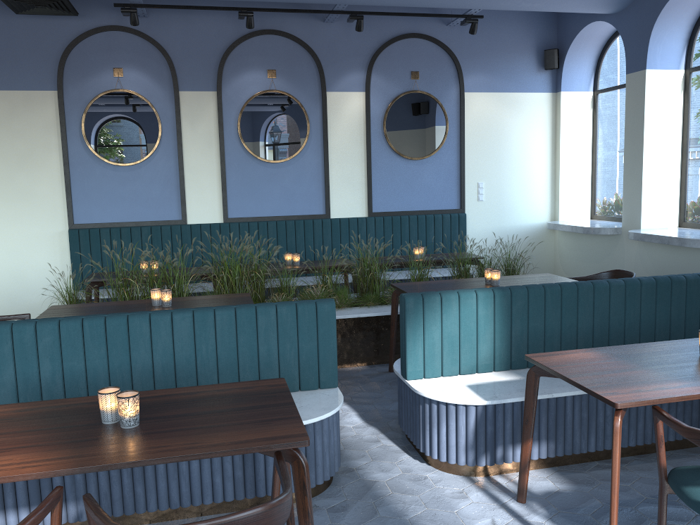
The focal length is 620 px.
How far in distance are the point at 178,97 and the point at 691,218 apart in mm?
5819

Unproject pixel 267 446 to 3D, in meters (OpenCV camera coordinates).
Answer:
(-0.27, 0.60, 2.05)

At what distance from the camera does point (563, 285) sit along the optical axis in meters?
3.79

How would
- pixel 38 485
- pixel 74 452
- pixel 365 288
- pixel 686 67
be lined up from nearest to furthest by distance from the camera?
pixel 74 452, pixel 38 485, pixel 365 288, pixel 686 67

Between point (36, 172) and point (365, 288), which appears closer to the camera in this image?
point (365, 288)

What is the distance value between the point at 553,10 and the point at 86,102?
17.2 ft

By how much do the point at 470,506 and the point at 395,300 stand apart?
88.8 inches

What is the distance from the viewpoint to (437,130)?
7897 mm

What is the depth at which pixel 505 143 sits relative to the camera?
813 cm

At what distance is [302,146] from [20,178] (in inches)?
125

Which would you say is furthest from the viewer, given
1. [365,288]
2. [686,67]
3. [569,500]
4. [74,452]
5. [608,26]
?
[608,26]

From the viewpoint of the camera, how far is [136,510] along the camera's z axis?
9.64 feet

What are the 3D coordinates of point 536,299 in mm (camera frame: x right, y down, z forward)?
(1112, 221, 3734)

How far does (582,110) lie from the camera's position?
26.9ft

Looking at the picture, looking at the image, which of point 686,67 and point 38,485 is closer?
point 38,485

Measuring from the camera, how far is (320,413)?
3.14m

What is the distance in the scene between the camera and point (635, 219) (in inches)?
269

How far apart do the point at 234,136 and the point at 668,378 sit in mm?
5803

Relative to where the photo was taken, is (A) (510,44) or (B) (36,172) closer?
(B) (36,172)

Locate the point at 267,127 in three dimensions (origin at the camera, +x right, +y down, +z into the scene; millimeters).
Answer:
(-984, -1611, 7411)

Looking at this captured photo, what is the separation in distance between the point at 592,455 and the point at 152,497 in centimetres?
237

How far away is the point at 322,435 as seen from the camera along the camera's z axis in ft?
10.4

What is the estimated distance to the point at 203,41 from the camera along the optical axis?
7.15 metres
